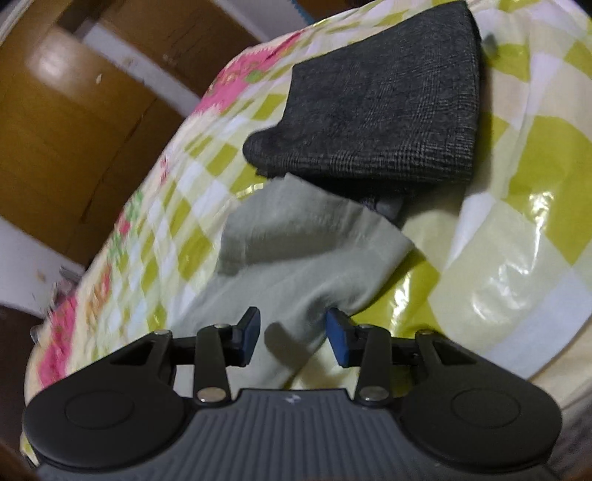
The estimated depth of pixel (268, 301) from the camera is 0.16 m.
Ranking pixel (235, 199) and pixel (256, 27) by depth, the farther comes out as pixel (256, 27).
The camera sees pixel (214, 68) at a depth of 2.29 m.
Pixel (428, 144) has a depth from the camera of 0.11 m.
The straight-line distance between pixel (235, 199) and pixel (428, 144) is 0.25 m.
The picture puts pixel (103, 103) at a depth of 1.58 m.
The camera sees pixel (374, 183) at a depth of 0.15 m.
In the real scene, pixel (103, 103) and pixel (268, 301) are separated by 2.36 m, point to point.
